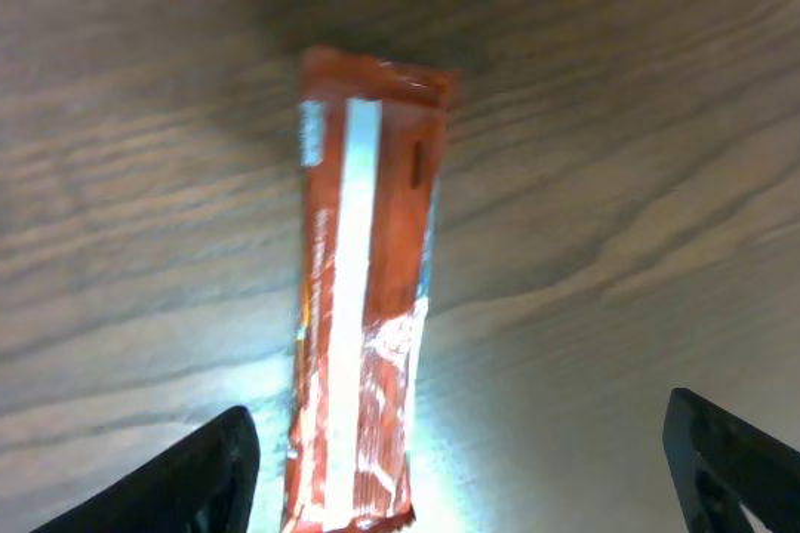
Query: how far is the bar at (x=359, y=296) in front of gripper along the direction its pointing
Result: 59 millimetres
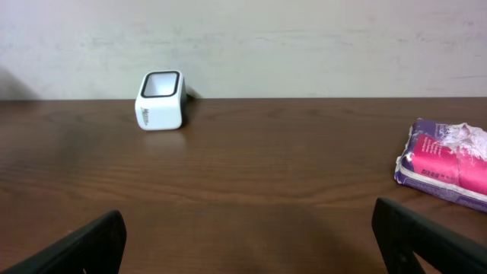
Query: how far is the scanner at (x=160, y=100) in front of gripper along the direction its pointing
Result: 383 millimetres
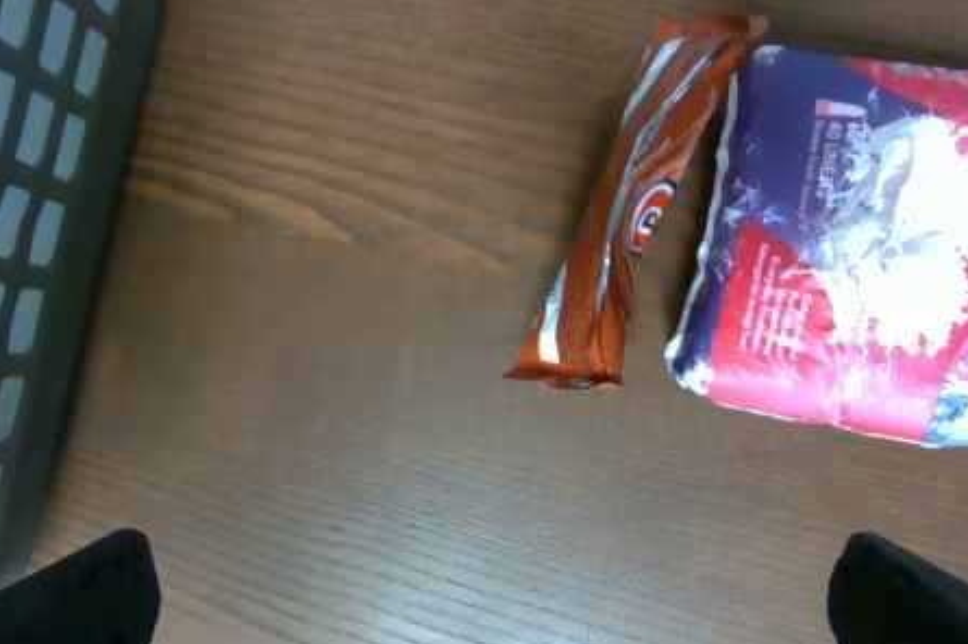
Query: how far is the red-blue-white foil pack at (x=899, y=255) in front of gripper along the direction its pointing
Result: 155 millimetres
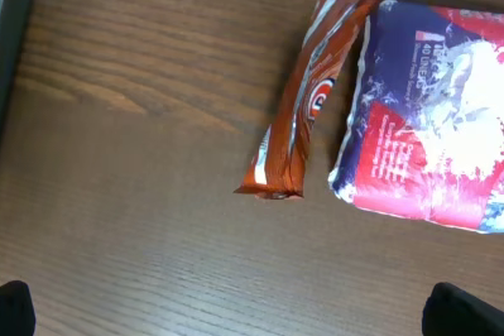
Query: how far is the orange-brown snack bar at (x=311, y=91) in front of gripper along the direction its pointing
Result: 213 millimetres
